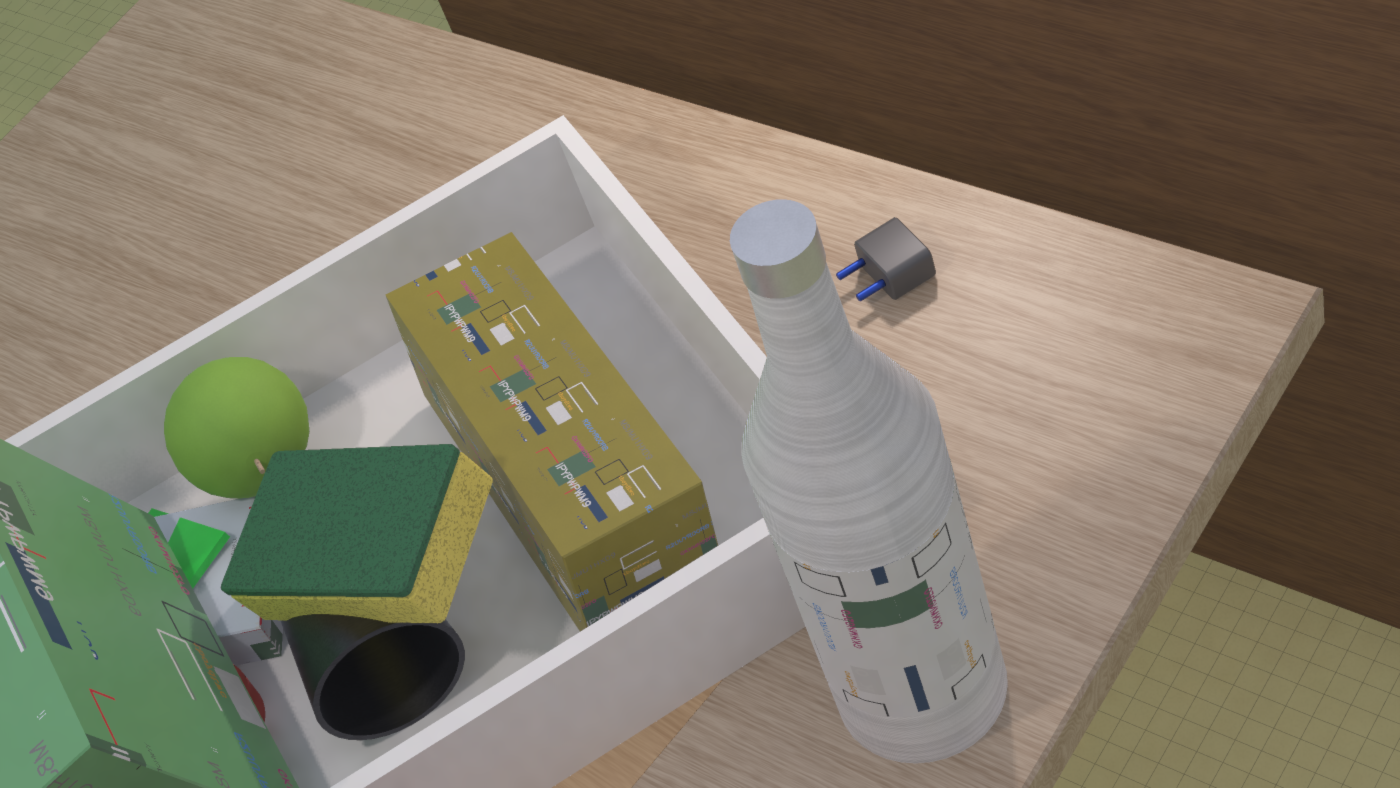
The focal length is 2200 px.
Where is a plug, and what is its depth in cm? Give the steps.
Pixel: (891, 260)
Endpoints: (865, 235), (902, 295)
Size in pixels = √((902 − 865)² + (295 − 235)²) = 70 px
Actual size ≈ 3.7 cm
Distance from the camera = focal length × actual size ÷ size in pixels = 2200 × 3.7 ÷ 70 = 116.3 cm
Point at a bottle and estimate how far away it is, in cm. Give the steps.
Pixel: (863, 508)
Endpoints: (759, 506), (948, 454)
Size in pixels = √((948 − 759)² + (506 − 454)²) = 196 px
Actual size ≈ 7.3 cm
Distance from the camera = focal length × actual size ÷ size in pixels = 2200 × 7.3 ÷ 196 = 81.9 cm
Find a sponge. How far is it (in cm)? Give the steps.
Pixel: (359, 533)
Endpoints: (355, 615), (358, 448)
Size in pixels = √((358 − 355)² + (615 − 448)²) = 167 px
Actual size ≈ 7.8 cm
Distance from the camera = focal length × actual size ÷ size in pixels = 2200 × 7.8 ÷ 167 = 102.8 cm
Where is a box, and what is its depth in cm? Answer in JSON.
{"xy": [552, 429], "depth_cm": 100.5}
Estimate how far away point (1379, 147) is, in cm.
123.0
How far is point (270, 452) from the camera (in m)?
1.07
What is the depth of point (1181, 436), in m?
1.02
